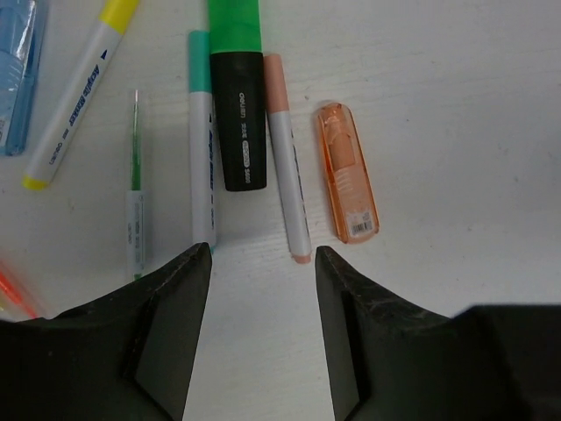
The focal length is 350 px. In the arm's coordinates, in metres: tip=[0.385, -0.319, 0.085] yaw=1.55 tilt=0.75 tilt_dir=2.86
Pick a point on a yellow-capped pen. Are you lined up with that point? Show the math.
Yellow-capped pen: at (110, 28)
Spot straight below the gripper: (242, 224)
Error right in the image ≈ -0.065 m
Error up in the image ≈ 0.103 m
Image right, in the arm's axes = (cos(yaw), sin(yaw)) = (cos(1.55), sin(1.55)) = (0.021, 1.000)
Image up, in the arm's axes = (-sin(yaw), cos(yaw)) = (-1.000, 0.021)
Move = error right × image right + error up × image up = -0.065 × (0.021, 1.000) + 0.103 × (-1.000, 0.021) = (-0.104, -0.063) m
New position = tip + move = (0.385, -0.319) + (-0.104, -0.063) = (0.281, -0.382) m
Length of the move = √((-0.104)² + (-0.063)²) = 0.122 m
Lined up (within 0.02 m)? 0.122 ≥ 0.02, so no
